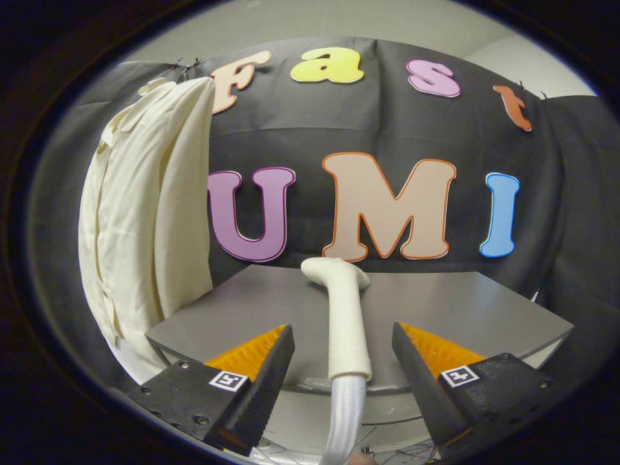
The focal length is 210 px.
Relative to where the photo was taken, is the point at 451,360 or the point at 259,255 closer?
the point at 451,360

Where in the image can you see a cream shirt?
[144,214]

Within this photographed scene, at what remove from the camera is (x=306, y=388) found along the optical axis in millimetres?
121

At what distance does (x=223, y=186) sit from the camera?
588 millimetres

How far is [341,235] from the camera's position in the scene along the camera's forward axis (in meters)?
0.551

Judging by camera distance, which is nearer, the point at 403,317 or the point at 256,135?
the point at 403,317

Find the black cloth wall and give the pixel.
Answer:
[574, 194]

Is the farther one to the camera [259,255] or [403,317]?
[259,255]

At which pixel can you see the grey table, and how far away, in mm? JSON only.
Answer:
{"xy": [477, 310], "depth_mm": 207}

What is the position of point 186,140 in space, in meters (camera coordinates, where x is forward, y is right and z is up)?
(0.221, -0.171, 0.139)

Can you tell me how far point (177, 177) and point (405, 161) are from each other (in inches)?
20.29

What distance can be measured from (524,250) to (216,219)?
104.4 centimetres

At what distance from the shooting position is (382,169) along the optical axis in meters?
0.504

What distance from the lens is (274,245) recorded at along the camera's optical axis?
23.54 inches

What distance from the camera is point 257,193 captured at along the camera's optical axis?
57.5 cm

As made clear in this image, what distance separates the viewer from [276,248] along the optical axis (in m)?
0.599

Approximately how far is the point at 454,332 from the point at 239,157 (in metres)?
0.659

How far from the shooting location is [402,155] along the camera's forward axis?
48.9cm

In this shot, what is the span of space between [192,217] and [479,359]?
340 millimetres

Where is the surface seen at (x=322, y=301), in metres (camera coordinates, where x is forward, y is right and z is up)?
(0.280, 0.015, -0.109)

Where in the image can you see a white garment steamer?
[345, 316]
